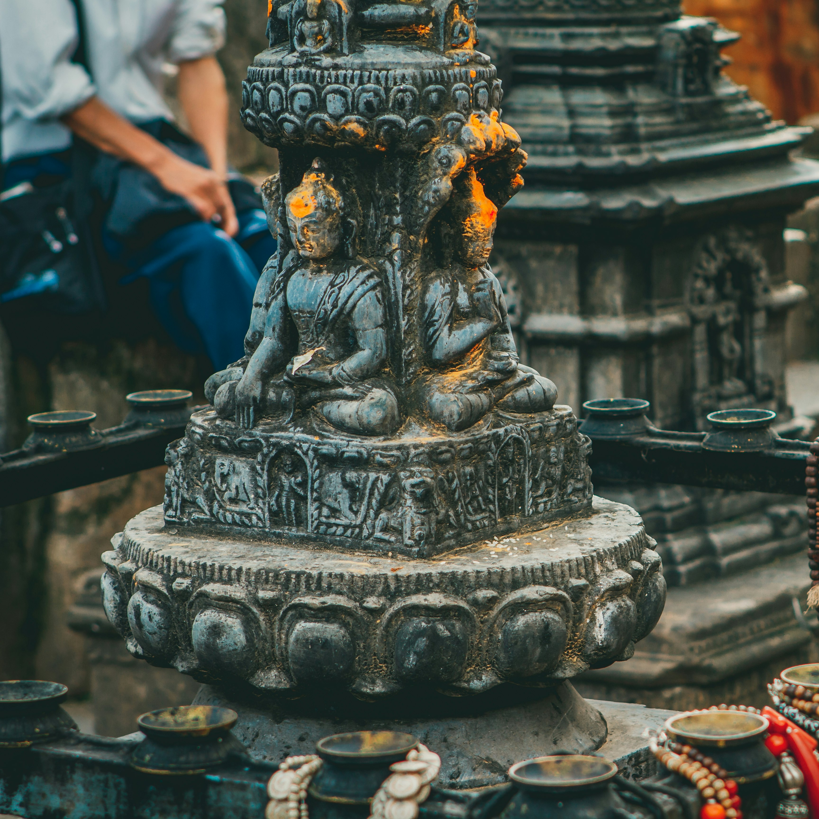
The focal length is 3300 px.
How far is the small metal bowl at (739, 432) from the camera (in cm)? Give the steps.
Endpoints: (704, 438), (774, 438)
Real span ~ 10.8 cm
Span in pixels = 774 - 704 = 70 px
Depth = focal length * real span / span in pixels = 3300 * 10.8 / 70 = 509.1 cm
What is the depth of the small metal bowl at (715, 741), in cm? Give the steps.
Endpoints: (663, 728), (767, 728)
Real span ~ 9.6 cm
Span in pixels = 767 - 663 = 104 px
Depth = focal length * real span / span in pixels = 3300 * 9.6 / 104 = 304.6 cm
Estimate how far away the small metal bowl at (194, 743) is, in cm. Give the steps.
Endpoints: (130, 759), (244, 749)
Real span ~ 11.1 cm
Span in pixels = sqrt((244 - 130)**2 + (759 - 749)**2) = 114 px
Depth = focal length * real span / span in pixels = 3300 * 11.1 / 114 = 321.3 cm
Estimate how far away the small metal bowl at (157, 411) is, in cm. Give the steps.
Endpoints: (129, 411), (191, 411)
Real span ~ 10.1 cm
Span in pixels = 191 - 129 = 62 px
Depth = focal length * real span / span in pixels = 3300 * 10.1 / 62 = 537.6 cm
